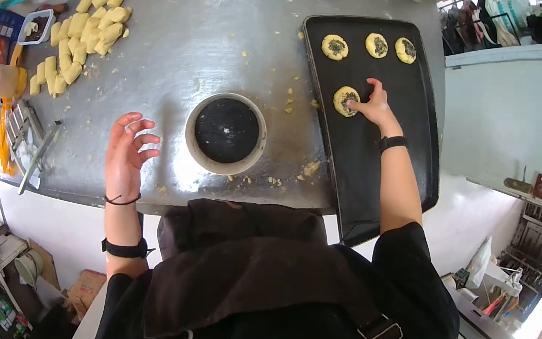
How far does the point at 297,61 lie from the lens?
0.483 metres

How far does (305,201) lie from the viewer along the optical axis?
566 millimetres

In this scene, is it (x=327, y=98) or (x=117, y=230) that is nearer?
(x=117, y=230)

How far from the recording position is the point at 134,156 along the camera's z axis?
0.307 meters

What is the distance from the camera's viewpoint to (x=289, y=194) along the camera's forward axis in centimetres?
55.5

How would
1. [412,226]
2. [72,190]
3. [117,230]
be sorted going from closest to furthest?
[117,230], [412,226], [72,190]

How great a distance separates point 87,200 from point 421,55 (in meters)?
1.065

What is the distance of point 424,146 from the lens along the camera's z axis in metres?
0.587

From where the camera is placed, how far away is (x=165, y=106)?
0.457 meters

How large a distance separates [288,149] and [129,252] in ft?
1.333

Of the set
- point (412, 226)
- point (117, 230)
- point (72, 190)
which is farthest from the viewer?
point (72, 190)

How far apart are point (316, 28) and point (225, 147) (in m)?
0.353

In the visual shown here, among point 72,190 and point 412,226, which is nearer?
point 412,226

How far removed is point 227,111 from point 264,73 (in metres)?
0.121

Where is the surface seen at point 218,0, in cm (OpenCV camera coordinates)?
(-12.4, -39.4, 41.3)

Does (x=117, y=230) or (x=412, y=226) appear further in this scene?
(x=412, y=226)

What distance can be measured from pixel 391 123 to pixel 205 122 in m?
0.400

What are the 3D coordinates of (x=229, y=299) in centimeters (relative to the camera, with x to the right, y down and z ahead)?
(-3.8, 11.8, 17.9)

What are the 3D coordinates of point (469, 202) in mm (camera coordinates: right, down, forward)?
(2239, 415, 1802)

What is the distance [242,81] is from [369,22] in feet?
1.260

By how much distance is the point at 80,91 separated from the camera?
407 millimetres

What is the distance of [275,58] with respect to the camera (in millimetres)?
471

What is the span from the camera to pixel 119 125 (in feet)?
0.917
